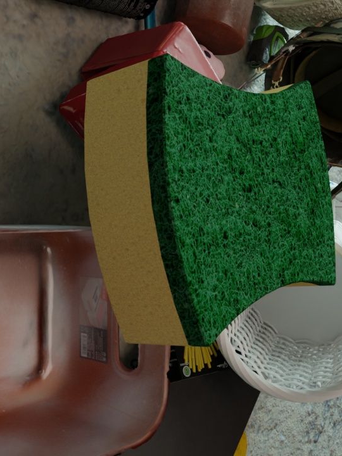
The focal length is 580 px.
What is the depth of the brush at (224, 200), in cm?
48.6
